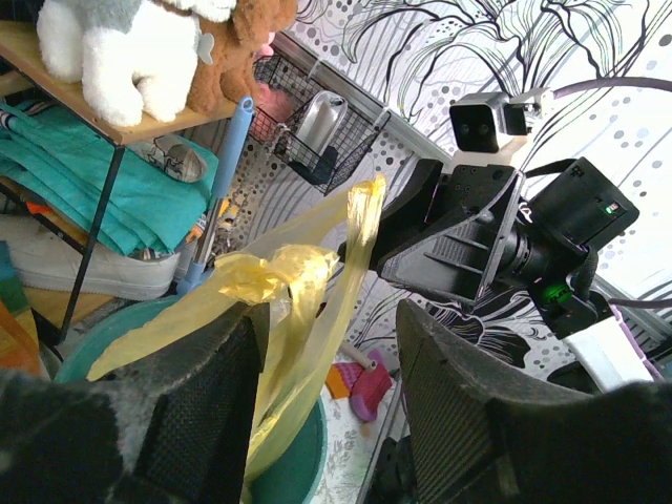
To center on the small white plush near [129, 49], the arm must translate left.
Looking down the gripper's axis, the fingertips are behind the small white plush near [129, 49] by 32.9 cm.
